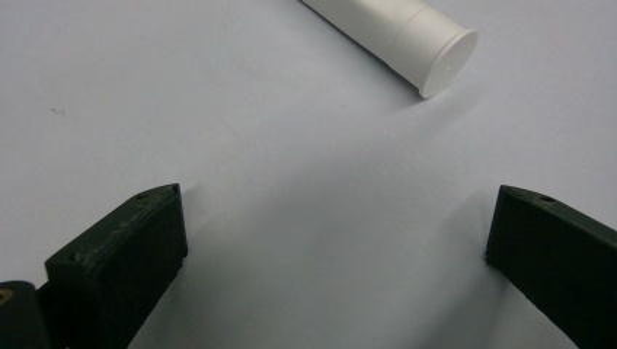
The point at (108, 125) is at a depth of 5 inches.
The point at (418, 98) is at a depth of 5 inches.
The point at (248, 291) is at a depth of 4 inches.
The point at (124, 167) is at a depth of 4 inches.
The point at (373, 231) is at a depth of 4 inches.
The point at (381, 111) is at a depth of 5 inches.
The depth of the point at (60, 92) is 5 inches.
